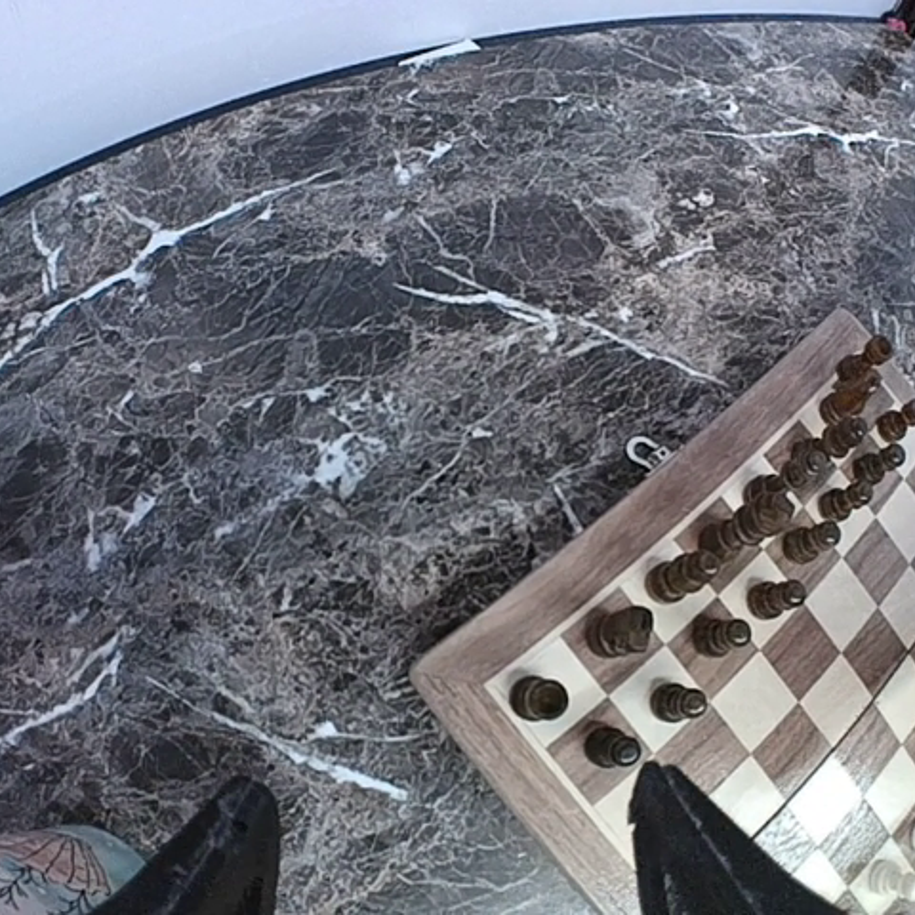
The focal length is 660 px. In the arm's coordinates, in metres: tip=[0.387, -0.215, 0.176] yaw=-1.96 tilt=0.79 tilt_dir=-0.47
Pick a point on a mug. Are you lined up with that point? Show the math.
Mug: at (65, 868)
Where the gripper would land if lowered straight down: (420, 744)
Error right in the image ≈ -0.123 m
Error up in the image ≈ -0.049 m
Image right, in the arm's axes = (cos(yaw), sin(yaw)) = (cos(-1.96), sin(-1.96)) = (-0.379, -0.925)
Image up, in the arm's axes = (-sin(yaw), cos(yaw)) = (0.925, -0.379)
Move = error right · image right + error up · image up = -0.123 · (-0.379, -0.925) + (-0.049) · (0.925, -0.379) = (0.001, 0.132) m
New position = tip + move = (0.387, -0.215) + (0.001, 0.132) = (0.388, -0.083) m
Distance to move = √(0.001² + 0.132²) = 0.132 m
Lined up (within 0.02 m)? 0.132 ≥ 0.02, so no
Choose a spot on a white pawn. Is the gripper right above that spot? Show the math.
White pawn: at (887, 877)
Where the gripper would land if lowered straight down: (420, 744)
Error right in the image ≈ 0.197 m
Error up in the image ≈ -0.082 m
Image right, in the arm's axes = (cos(yaw), sin(yaw)) = (cos(-1.96), sin(-1.96)) = (-0.379, -0.925)
Image up, in the arm's axes = (-sin(yaw), cos(yaw)) = (0.925, -0.379)
Move = error right · image right + error up · image up = 0.197 · (-0.379, -0.925) + (-0.082) · (0.925, -0.379) = (-0.151, -0.151) m
New position = tip + move = (0.387, -0.215) + (-0.151, -0.151) = (0.236, -0.366) m
Distance to move = √((-0.151)² + (-0.151)²) = 0.214 m
Lined up (within 0.02 m)? 0.214 ≥ 0.02, so no
